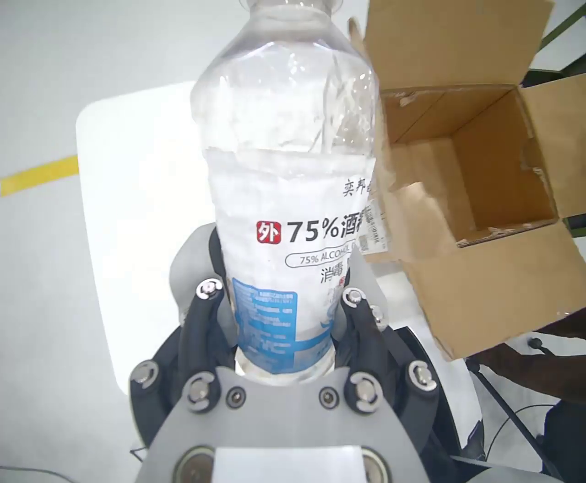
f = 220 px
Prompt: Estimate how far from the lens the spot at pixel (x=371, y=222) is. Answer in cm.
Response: 29.9 centimetres

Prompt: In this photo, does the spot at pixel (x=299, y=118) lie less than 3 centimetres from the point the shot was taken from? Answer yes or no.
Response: no

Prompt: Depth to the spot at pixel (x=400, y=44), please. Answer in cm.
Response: 25.5 centimetres

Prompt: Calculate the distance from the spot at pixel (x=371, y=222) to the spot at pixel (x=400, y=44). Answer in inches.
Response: 8.9 inches

